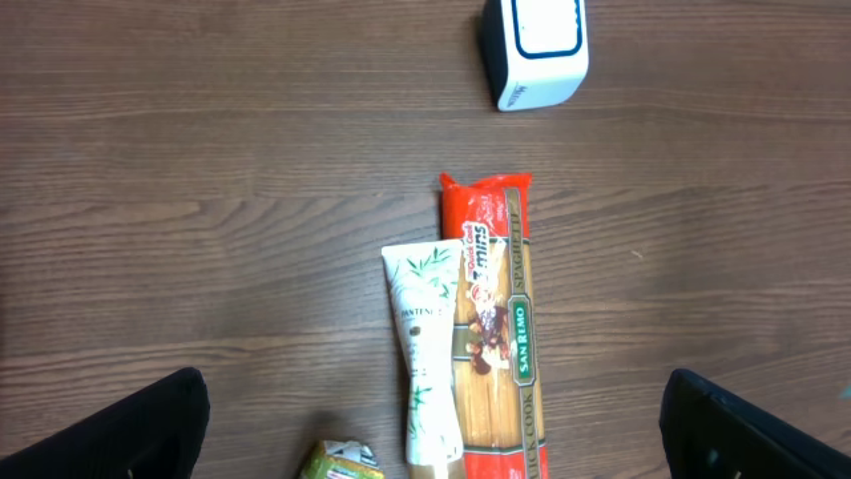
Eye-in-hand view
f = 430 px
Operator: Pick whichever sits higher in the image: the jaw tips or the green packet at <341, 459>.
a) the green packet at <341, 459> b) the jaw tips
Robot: b
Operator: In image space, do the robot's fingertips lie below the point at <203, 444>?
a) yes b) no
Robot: b
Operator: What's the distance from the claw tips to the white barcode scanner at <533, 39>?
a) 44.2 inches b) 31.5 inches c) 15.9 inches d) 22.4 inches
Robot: c
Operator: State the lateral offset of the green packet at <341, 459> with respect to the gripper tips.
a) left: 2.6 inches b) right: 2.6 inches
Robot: a
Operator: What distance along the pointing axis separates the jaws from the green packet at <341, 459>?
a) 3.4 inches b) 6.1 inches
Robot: b
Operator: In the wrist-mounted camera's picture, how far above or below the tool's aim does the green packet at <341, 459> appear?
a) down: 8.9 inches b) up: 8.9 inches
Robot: a
